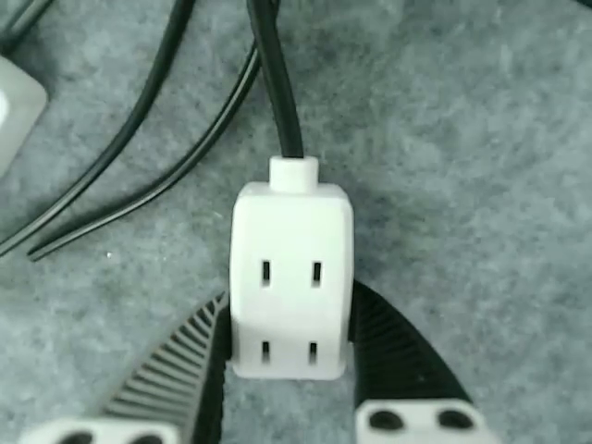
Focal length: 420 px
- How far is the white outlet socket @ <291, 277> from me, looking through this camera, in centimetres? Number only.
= 10
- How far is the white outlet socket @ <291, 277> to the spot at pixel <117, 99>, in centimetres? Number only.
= 6
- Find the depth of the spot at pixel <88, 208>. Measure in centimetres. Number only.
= 11
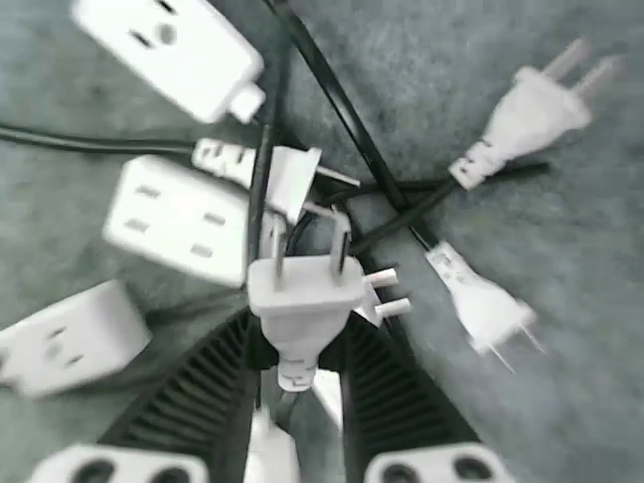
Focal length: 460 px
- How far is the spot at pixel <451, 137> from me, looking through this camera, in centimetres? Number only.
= 17
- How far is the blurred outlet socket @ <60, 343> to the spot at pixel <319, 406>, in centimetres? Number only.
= 11
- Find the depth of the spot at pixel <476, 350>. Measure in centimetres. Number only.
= 19
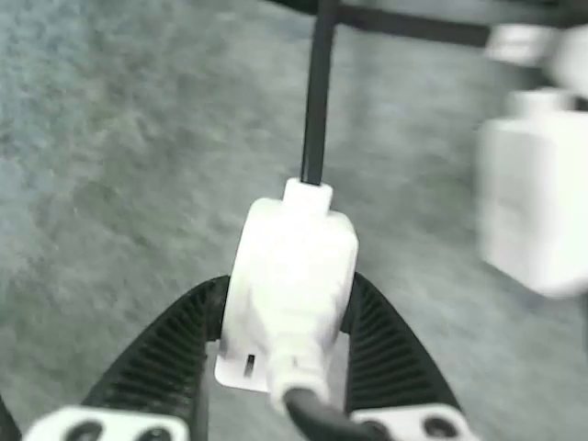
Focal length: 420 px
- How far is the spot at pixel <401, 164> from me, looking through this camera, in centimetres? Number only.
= 14
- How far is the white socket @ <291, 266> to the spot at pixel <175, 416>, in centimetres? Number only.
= 5
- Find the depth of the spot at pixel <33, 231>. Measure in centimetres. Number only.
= 16
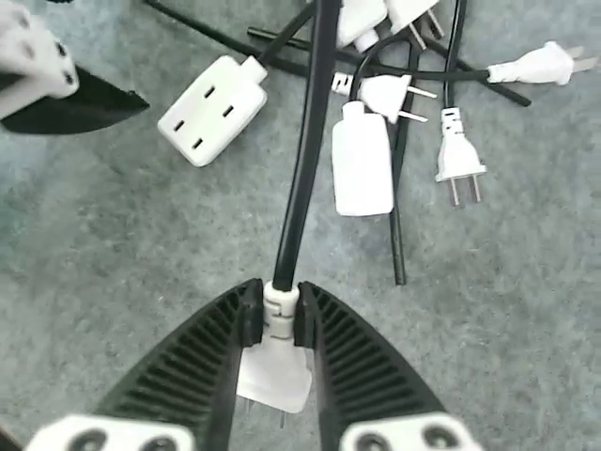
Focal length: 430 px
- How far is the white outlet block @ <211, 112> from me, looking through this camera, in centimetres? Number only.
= 21
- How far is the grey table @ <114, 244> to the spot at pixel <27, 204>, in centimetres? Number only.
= 5
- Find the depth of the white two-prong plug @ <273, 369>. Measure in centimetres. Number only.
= 13
